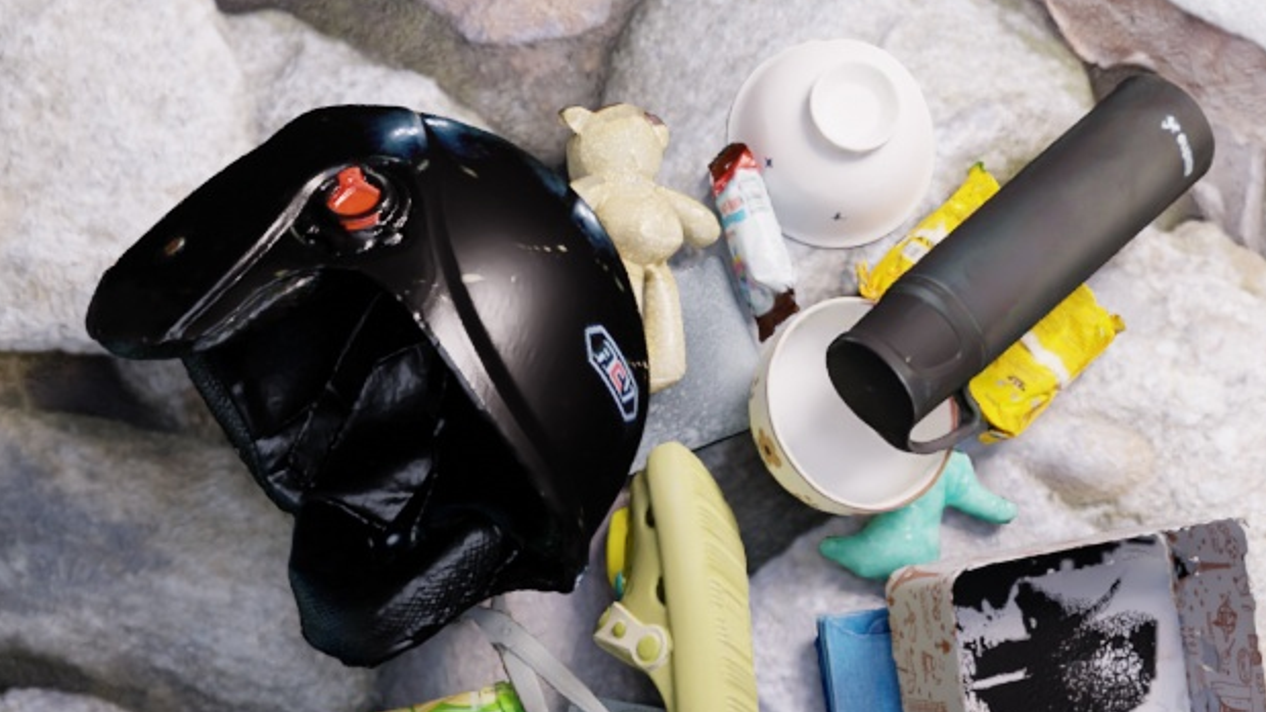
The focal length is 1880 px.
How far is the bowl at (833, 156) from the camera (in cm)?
101.3
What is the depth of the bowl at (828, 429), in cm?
98.8
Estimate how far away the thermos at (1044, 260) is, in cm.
97.6
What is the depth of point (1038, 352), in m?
1.004
